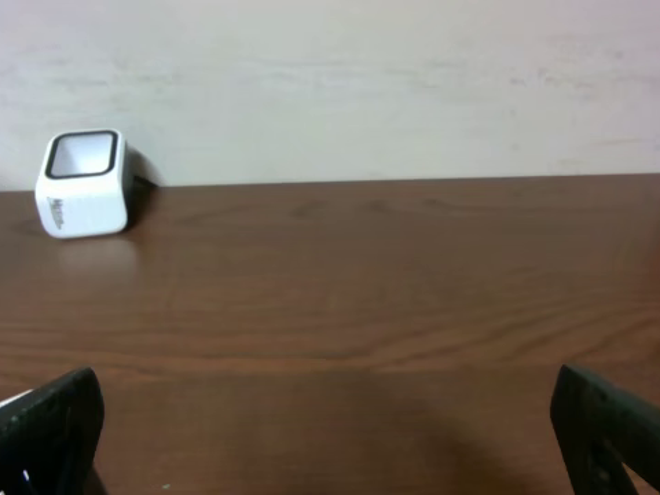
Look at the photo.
Looking at this photo, is the point at 414,107 farther from the camera than the point at 407,277?
Yes.

Measured from the camera, is the point at 380,59 farther than the point at 110,337?
Yes.

Which one is less deep in the scene, the point at 616,202 or the point at 43,197?
The point at 43,197.

Calculate the distance from the point at 110,337 to the point at 473,219. Use mm.
384 millimeters.

Depth to the point at 473,219, please. Use mm.
505 millimeters.

Any idea how far the point at 407,277 is from the point at 380,59 in mm?
269 millimeters.

